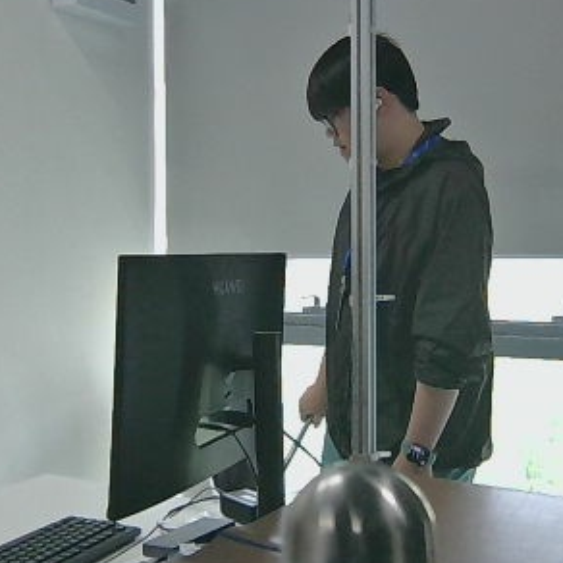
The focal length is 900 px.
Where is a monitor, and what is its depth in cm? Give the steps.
Position in the image: (201, 317)
Endpoints: (195, 485), (197, 256)
Span in pixels = √((197 - 195)² + (485 - 256)²) = 229 px
True span ≈ 31.7 cm
Depth = focal length × true span / span in pixels = 900 × 31.7 / 229 = 124.6 cm
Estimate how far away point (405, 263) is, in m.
1.67
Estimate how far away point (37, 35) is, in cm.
249.0
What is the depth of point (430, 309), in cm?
162.2
